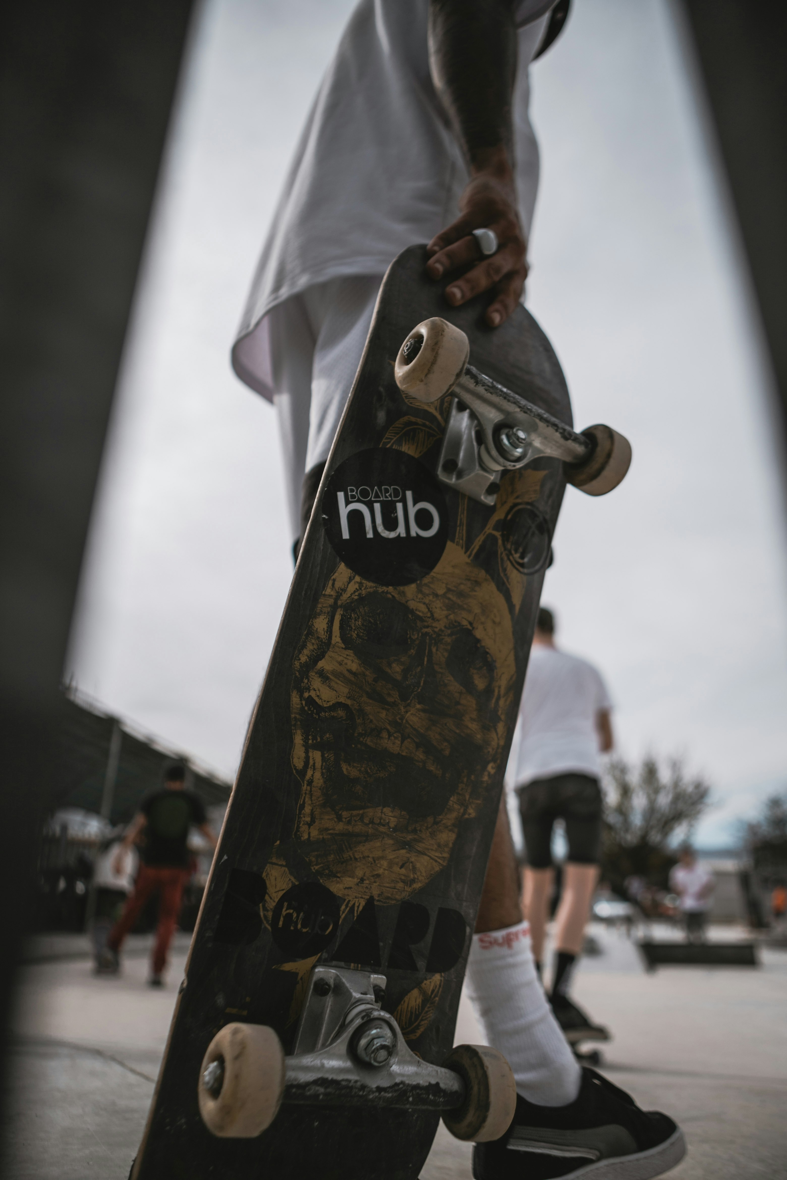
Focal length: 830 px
Measured from the camera, the closer of the point at (23,589) and the white shorts @ (315,370) is the point at (23,589).
The distance between the lens and the white crew sock @ (521,1016) is 69.6cm.
The skateboard truck @ (347,1066) lies at roughly 51.7cm from the camera.
Measured from the camera, the point at (494,360) is 73.6cm away.
Of the point at (489,513) and the point at (384,11), the one sitting further away is the point at (384,11).
